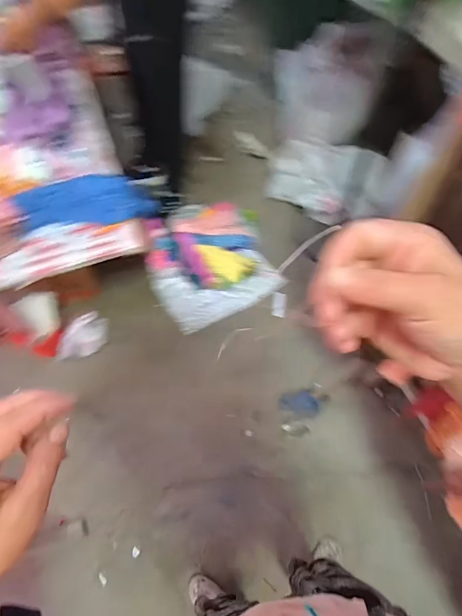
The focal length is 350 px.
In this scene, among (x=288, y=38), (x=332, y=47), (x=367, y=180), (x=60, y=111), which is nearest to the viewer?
(x=60, y=111)

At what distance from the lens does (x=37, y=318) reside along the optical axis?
1365mm

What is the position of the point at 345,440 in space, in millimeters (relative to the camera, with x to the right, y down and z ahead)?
(420, 493, 1209)

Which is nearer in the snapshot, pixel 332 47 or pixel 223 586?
pixel 223 586

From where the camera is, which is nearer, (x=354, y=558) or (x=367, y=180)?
(x=354, y=558)

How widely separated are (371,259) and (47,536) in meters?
1.287

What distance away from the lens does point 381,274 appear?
19.6 centimetres

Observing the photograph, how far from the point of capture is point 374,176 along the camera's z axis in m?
1.650

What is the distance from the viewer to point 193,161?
1.889 metres

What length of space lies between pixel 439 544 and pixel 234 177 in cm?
181.2

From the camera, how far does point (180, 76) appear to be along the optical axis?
168.6 centimetres

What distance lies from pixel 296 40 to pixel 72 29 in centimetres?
115.7

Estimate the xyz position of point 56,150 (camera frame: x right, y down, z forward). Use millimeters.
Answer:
(-508, -429, 1147)

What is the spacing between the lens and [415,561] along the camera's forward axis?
37.17 inches

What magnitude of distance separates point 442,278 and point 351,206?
62.43 inches

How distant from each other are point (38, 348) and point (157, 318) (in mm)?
503

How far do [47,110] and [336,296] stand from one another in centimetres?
131.4

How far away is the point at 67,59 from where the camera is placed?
4.487ft

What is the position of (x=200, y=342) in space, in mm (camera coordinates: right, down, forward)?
(-131, 167, 1488)

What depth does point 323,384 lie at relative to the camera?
1336 millimetres

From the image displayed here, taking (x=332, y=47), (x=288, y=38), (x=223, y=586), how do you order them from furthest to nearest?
(x=288, y=38), (x=332, y=47), (x=223, y=586)

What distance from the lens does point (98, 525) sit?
3.434ft
